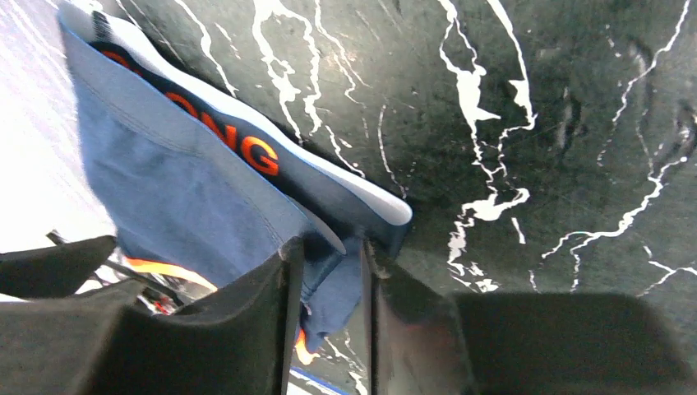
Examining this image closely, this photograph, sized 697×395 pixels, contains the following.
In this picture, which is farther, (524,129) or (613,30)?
(524,129)

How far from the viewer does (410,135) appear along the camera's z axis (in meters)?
0.113

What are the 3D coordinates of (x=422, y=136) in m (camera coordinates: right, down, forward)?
(0.023, -0.020, 0.111)

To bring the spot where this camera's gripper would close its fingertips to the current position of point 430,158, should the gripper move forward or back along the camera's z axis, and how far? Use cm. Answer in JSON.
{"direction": "back", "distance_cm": 3.4}

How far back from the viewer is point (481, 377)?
1.14 inches

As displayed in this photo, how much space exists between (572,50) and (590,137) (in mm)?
22

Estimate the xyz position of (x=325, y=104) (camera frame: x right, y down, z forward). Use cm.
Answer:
(-0.8, -3.3, 12.3)

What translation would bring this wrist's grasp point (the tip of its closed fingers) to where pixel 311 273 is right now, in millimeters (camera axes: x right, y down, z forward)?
(-10, 17, 20)

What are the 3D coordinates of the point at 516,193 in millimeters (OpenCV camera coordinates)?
(51, -2, 107)

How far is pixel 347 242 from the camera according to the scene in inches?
6.27

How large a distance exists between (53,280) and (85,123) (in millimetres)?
207

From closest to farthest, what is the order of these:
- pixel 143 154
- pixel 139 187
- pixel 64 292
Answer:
pixel 143 154, pixel 139 187, pixel 64 292

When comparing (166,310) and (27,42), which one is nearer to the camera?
(27,42)

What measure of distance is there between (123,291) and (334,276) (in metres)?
0.204

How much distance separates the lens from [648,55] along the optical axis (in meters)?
0.071

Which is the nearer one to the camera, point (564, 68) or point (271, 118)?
point (564, 68)

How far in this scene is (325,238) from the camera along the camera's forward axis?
150 millimetres

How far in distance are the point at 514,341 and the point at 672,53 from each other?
75 millimetres

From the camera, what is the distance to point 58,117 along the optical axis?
0.260 m

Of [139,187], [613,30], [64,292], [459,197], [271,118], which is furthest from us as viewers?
[64,292]

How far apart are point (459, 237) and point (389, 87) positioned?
60 millimetres

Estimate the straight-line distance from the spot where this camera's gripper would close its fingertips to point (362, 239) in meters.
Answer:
0.014

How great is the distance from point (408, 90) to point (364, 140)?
27mm

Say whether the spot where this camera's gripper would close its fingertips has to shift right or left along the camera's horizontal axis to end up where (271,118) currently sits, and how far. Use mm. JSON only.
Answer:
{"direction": "left", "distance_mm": 23}

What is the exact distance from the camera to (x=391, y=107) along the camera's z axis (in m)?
0.110

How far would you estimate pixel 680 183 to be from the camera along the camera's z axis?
0.083 meters

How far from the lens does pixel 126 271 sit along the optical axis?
0.508 meters
